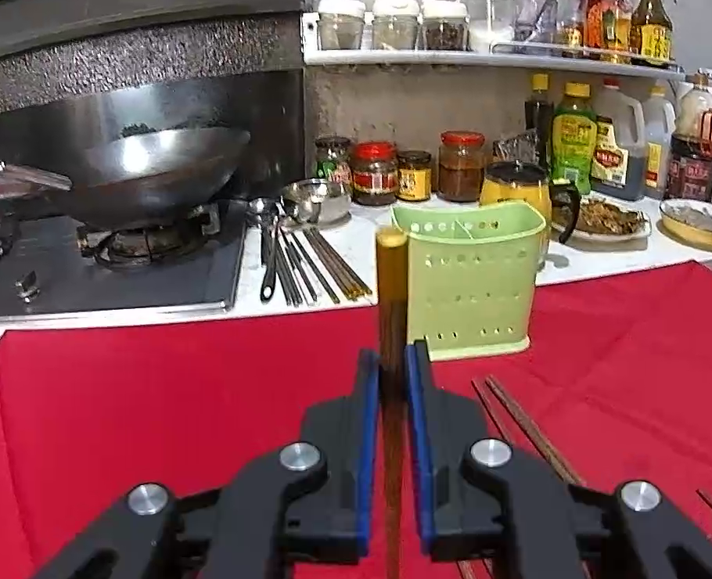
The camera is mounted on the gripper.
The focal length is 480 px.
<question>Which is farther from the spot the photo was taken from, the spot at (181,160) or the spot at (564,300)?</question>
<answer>The spot at (181,160) is further away.</answer>
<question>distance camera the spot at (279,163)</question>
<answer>The spot at (279,163) sits about 895mm away.</answer>
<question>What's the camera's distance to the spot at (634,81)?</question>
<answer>Approximately 864mm.</answer>
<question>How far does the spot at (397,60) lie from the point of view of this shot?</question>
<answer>718mm, roughly.</answer>
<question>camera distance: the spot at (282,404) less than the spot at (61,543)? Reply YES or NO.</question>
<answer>NO</answer>
